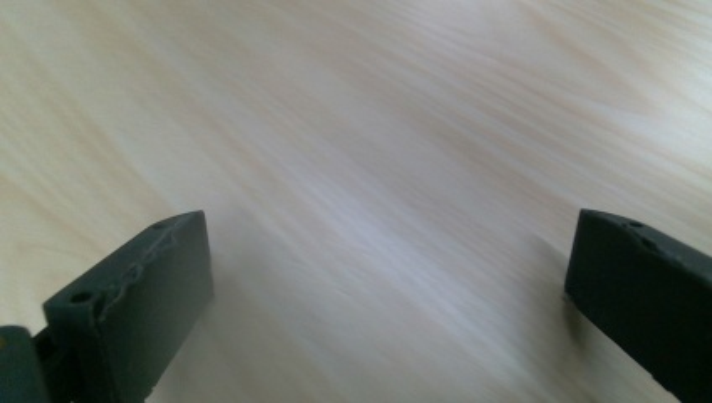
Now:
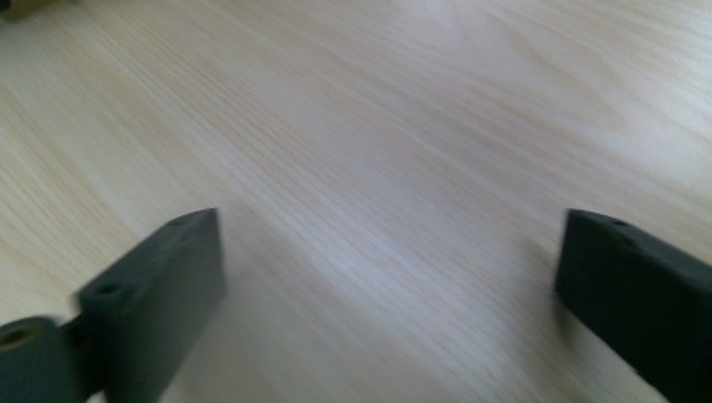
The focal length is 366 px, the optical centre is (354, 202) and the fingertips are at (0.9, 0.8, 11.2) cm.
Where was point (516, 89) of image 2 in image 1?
[541, 72]
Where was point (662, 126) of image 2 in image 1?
[688, 110]
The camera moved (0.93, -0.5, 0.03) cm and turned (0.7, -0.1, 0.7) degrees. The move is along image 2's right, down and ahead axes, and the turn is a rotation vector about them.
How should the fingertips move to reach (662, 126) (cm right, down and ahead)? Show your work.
In image 1: (688, 110)
Lens distortion: small
Without the rotation = (688, 110) rotated by (-0.7, 0.1, -0.7) degrees = (687, 111)
Shift in x = 687 − 662 = 25 px
Pixels from centre = 687 − 354 = 333 px
Depth = (focal length × move right − pixels from centre × move ahead) / shift = (366 × 0.93 − 333 × 0.03) / 25 = (340.38 − 9.99) / 25 = 330.39 / 25 = 13.2 cm
Right of the camera = (x − centre x) × depth / focal length = (662 − 354) × 13.2 / 366 = 11.1 cm
Down from the camera = (y − centre y) × depth / focal length = (126 − 202) × 13.2 / 366 = -2.7 cm
From the fingertips = (right, down, depth) − fingertips = (11.1, -2.7, 13.2) − (0.9, 0.8, 11.2) = (10.2, -3.5, 2.0) cm
Would the fingertips close on that exact spot? no
